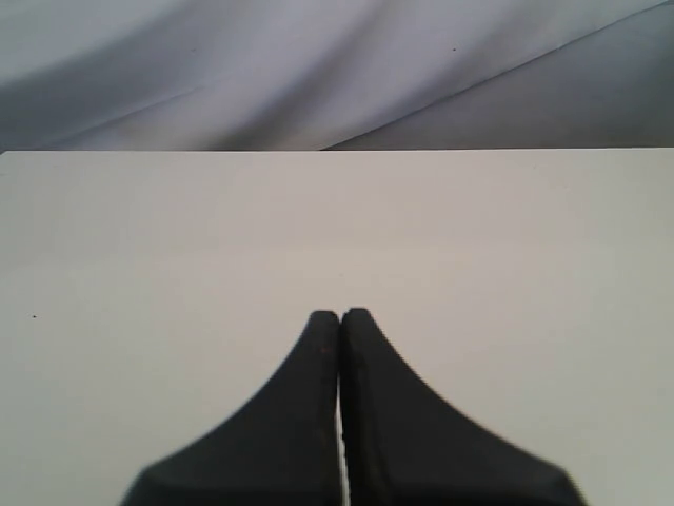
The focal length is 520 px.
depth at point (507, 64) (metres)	0.88
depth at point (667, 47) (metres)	0.88
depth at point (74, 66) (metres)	0.86
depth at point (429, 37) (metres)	0.85
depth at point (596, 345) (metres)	0.37
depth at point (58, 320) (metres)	0.41
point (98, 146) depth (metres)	0.93
